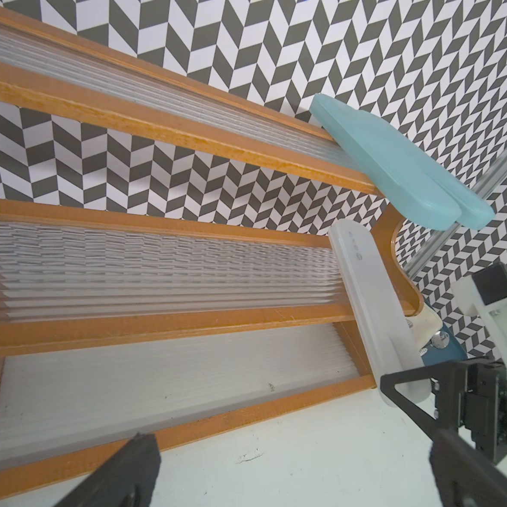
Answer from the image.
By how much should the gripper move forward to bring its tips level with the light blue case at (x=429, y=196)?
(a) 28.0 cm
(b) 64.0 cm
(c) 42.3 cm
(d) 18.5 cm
(d)
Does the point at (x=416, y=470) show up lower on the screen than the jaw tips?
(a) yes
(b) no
(a)
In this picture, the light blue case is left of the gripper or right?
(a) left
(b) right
(b)
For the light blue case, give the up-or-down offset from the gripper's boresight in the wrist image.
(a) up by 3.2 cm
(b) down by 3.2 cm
(a)
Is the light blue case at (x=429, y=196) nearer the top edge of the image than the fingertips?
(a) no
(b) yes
(b)
